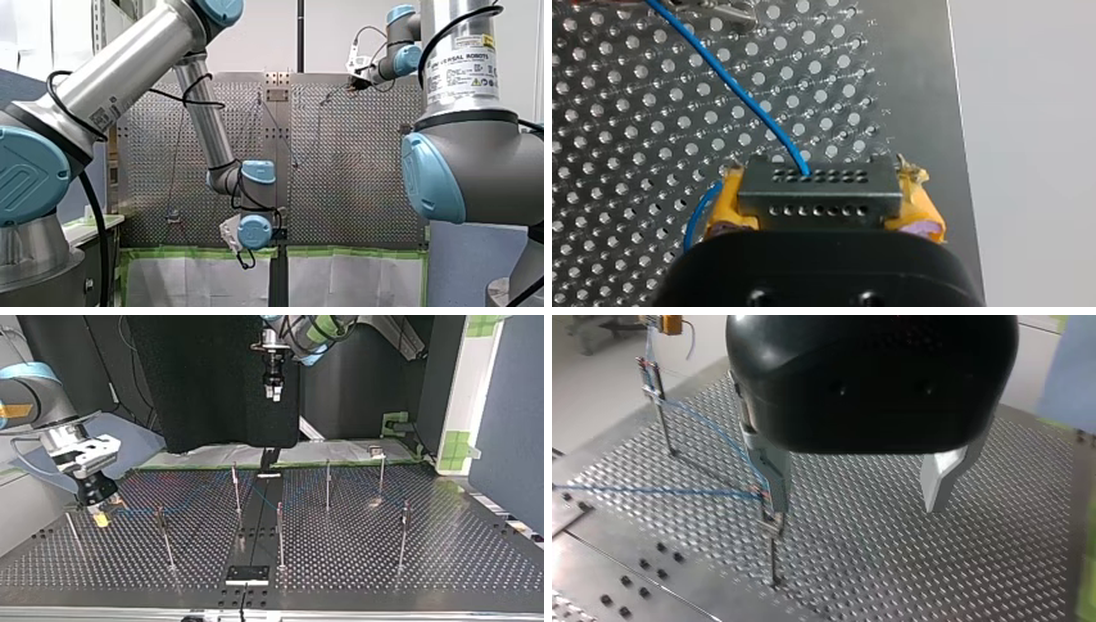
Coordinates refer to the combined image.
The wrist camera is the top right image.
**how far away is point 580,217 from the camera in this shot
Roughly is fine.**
34 cm

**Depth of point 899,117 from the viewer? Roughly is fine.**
31 cm

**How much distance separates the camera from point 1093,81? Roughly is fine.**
31 cm

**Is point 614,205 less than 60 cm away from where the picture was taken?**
yes

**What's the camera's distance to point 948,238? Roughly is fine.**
33 cm

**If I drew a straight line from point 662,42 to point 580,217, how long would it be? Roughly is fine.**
15 cm

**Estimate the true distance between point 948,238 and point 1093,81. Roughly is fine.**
15 cm

